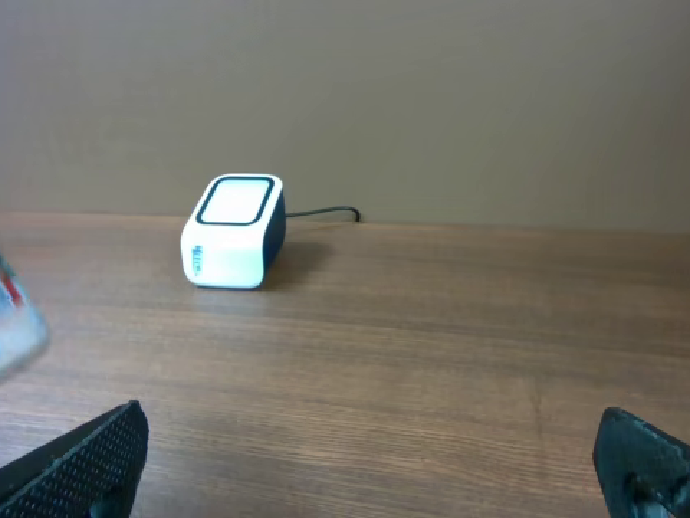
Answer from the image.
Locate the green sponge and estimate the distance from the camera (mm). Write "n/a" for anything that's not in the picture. n/a
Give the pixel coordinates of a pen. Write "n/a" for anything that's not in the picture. n/a
